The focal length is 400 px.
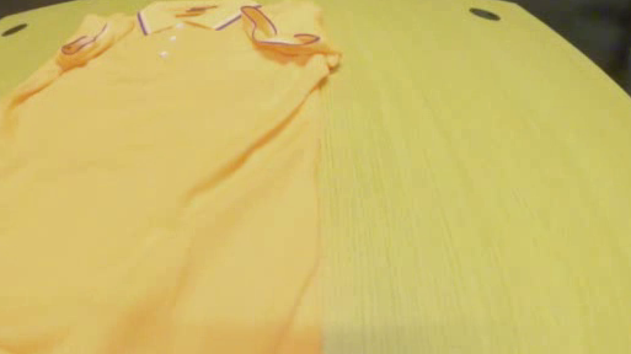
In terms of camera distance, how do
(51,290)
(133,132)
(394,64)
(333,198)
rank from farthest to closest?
(394,64)
(133,132)
(333,198)
(51,290)

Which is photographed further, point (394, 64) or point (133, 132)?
point (394, 64)

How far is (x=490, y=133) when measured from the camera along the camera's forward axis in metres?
0.319

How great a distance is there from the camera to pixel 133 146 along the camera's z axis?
277mm

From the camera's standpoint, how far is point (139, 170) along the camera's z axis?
0.258 metres

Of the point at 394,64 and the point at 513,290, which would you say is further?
the point at 394,64

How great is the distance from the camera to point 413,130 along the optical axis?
12.29 inches

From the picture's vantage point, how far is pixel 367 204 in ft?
0.821

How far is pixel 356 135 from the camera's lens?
11.93 inches

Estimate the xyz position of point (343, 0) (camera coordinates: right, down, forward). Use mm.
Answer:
(55, -318, 567)

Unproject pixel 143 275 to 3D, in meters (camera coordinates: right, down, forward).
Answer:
(-0.094, 0.062, 0.195)

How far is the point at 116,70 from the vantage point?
36.9cm

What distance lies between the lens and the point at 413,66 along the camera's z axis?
0.399 m

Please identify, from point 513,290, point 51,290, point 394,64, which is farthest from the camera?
point 394,64

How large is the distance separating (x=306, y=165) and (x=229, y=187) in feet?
0.187

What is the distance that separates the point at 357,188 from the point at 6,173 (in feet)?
0.909

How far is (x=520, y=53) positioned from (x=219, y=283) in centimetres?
50.8

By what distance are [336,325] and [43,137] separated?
0.296m

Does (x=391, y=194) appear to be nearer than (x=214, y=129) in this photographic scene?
Yes

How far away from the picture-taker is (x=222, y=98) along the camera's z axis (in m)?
0.330

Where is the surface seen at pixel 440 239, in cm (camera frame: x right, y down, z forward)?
(7.9, 4.2, 23.3)

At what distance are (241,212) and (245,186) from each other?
0.077ft

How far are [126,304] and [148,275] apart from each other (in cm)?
2.2
